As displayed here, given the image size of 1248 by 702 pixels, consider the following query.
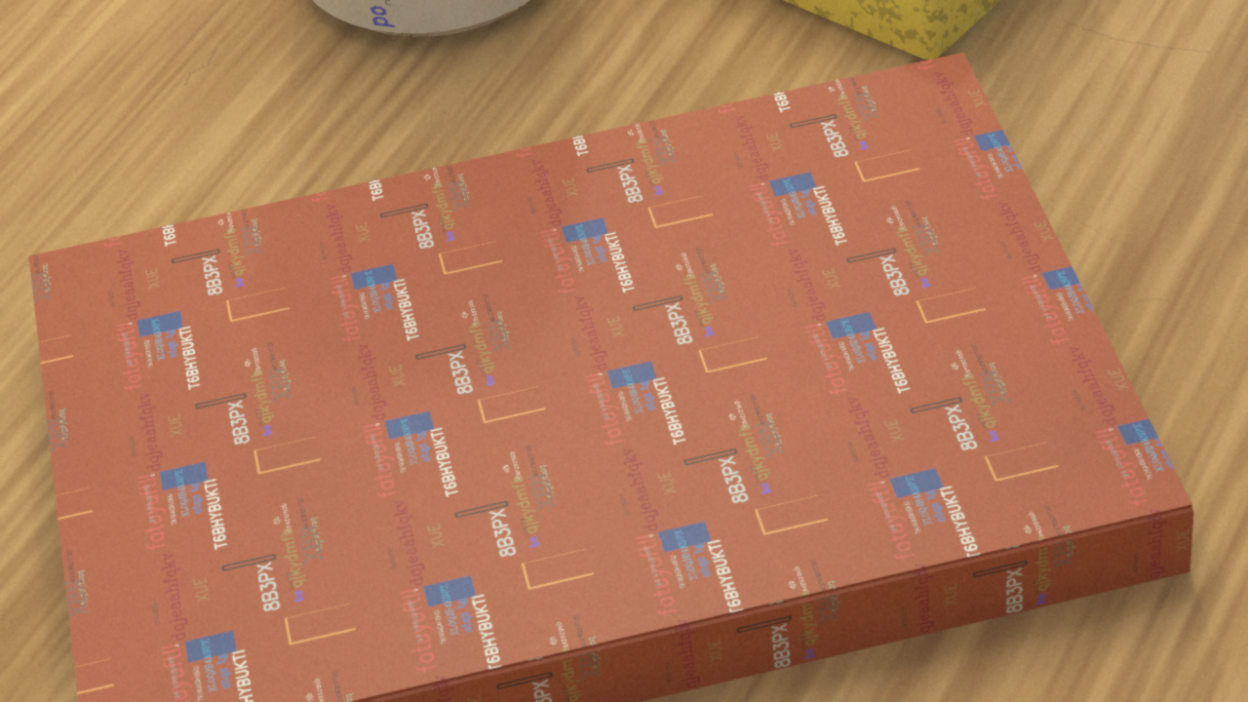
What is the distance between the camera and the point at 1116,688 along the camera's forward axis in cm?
61.1

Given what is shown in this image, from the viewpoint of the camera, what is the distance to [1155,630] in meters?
0.621

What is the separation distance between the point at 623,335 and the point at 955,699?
11.9 centimetres

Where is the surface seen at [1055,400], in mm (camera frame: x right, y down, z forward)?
(95, 11, 643)

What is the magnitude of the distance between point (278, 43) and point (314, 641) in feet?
0.774

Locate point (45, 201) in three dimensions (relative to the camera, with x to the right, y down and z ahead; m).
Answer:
(-0.151, -0.039, 0.758)

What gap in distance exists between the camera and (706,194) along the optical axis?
70.4cm

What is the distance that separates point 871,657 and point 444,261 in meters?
0.148

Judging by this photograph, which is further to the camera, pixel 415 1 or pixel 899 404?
pixel 415 1

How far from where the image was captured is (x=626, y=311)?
2.221 ft

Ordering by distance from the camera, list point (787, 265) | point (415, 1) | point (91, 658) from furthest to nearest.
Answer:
1. point (415, 1)
2. point (787, 265)
3. point (91, 658)

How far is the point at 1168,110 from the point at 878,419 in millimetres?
149

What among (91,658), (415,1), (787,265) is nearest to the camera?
(91,658)

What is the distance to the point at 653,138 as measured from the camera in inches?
28.37

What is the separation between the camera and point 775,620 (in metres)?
0.612

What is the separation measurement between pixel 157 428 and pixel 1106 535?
21.5 centimetres

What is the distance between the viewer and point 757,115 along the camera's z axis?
72.3 cm

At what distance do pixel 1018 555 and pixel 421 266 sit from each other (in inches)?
6.56

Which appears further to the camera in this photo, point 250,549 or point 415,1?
point 415,1

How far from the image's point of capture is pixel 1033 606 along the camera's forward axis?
2.060 ft

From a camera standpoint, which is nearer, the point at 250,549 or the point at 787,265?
the point at 250,549

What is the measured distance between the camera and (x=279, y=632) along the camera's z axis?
616 millimetres

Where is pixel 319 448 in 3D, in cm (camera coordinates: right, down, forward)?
(-6.9, 2.2, 65.4)
